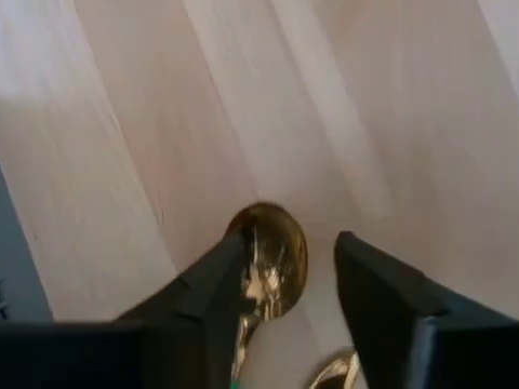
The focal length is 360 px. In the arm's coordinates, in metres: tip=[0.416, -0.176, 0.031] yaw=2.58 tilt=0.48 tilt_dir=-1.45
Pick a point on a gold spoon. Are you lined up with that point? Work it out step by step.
Gold spoon: pixel (268, 257)
Spot straight below the gripper: (304, 242)
Gap right in the picture: about -0.013 m
Gap up in the picture: about -0.006 m
Picture right, in the arm's axes = (cos(yaw), sin(yaw)) = (cos(2.58), sin(2.58)) = (-0.846, 0.533)
Picture up, in the arm's axes = (-sin(yaw), cos(yaw)) = (-0.533, -0.846)
Move = gap right * picture right + gap up * picture up = -0.013 * (-0.846, 0.533) + (-0.006) * (-0.533, -0.846) = (0.014, -0.002) m
New position = tip + move = (0.416, -0.176) + (0.014, -0.002) = (0.430, -0.178) m
Length of the move = sqrt(0.014^2 + (-0.002)^2) = 0.014 m
Lined up (within 0.02 m)? 0.014 < 0.02, so yes
